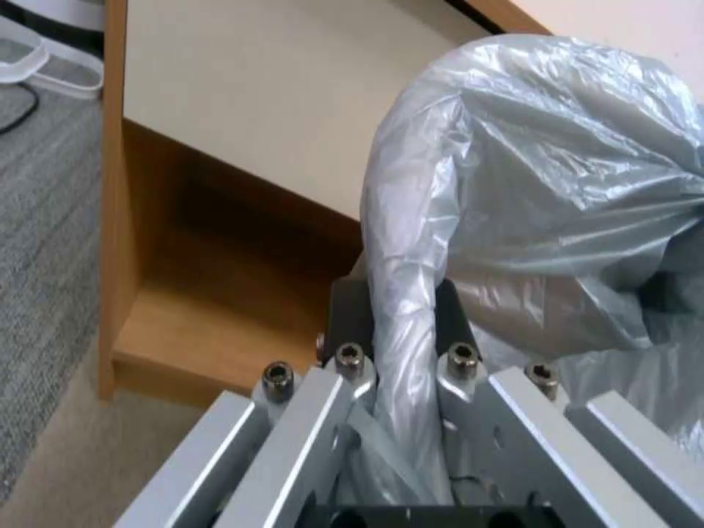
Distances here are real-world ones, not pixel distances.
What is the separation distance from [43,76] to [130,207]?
0.585 m

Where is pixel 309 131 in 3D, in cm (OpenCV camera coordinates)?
(-3.4, -7.7, 27.6)

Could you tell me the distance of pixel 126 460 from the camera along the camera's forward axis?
0.382m

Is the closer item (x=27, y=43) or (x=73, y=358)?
(x=73, y=358)

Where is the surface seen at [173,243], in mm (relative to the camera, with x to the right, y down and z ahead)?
(-250, -22, 498)

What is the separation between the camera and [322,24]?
24.0 centimetres

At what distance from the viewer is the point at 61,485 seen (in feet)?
1.134

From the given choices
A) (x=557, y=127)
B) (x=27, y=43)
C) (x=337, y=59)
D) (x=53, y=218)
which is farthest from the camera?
(x=27, y=43)

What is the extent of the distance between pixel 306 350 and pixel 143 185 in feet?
0.816

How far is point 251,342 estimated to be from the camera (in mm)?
459

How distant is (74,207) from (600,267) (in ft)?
2.202

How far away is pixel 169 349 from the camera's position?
0.402 m

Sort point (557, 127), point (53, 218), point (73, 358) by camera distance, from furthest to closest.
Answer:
point (53, 218)
point (73, 358)
point (557, 127)

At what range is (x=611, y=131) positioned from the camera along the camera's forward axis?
13.2cm

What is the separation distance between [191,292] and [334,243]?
0.283 m

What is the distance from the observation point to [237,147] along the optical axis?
0.913 ft

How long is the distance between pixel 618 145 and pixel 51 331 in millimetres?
556

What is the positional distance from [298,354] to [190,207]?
251 mm

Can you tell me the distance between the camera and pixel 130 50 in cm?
23.9

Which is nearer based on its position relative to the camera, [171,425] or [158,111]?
[158,111]

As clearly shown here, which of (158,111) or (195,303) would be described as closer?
(158,111)

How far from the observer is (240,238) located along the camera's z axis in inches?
22.34

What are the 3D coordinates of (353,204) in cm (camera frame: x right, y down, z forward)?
(0.0, -3.9, 31.0)
